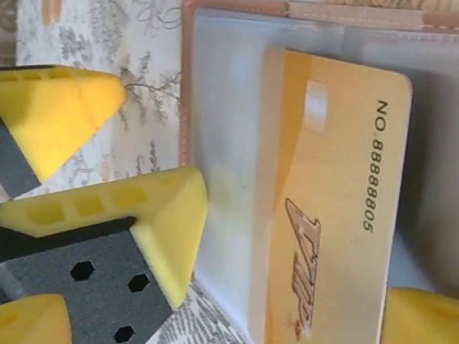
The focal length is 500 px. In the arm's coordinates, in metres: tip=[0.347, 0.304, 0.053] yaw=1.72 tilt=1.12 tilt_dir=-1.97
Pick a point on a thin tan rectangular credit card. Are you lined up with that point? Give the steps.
Thin tan rectangular credit card: at (343, 114)
Where the gripper would land if lowered vertically: (335, 294)
Offset right in the picture ≈ 0.006 m
Offset up in the picture ≈ 0.039 m
Picture right, in the arm's axes = (cos(yaw), sin(yaw)) = (cos(1.72), sin(1.72)) = (-0.149, 0.989)
Picture up, in the arm's axes = (-sin(yaw), cos(yaw)) = (-0.989, -0.149)
Move = offset right * picture right + offset up * picture up = 0.006 * (-0.149, 0.989) + 0.039 * (-0.989, -0.149) = (-0.039, 0.000) m
New position = tip + move = (0.347, 0.304) + (-0.039, 0.000) = (0.308, 0.304) m
Length of the move = sqrt((-0.039)^2 + 0.000^2) = 0.039 m
Lined up (within 0.02 m)? 0.039 >= 0.02, so no
